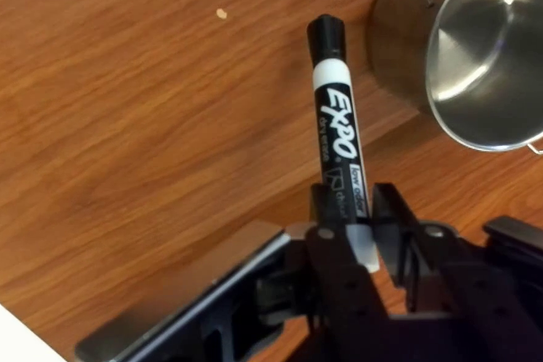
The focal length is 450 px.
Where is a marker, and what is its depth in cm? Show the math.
Location: (339, 152)
Opposite edges: (319, 147), (359, 141)
Size in pixels = √((359 − 319)² + (147 − 141)²) = 40 px
Physical size ≈ 1.6 cm
Distance from the camera = focal length × physical size / size in pixels = 450 × 1.6 / 40 = 18.0 cm
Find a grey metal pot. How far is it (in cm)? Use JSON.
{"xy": [495, 15], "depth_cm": 25.7}
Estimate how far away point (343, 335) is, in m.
0.081
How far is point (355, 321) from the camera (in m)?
0.086
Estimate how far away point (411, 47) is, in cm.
20.4
